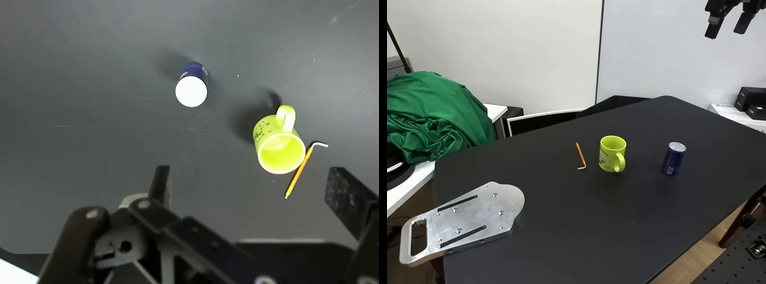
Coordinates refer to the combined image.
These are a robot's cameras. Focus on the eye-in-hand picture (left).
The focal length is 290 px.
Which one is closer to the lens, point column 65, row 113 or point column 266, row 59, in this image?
point column 266, row 59
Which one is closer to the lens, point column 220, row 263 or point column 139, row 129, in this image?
point column 220, row 263
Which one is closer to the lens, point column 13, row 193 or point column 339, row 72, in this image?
point column 339, row 72
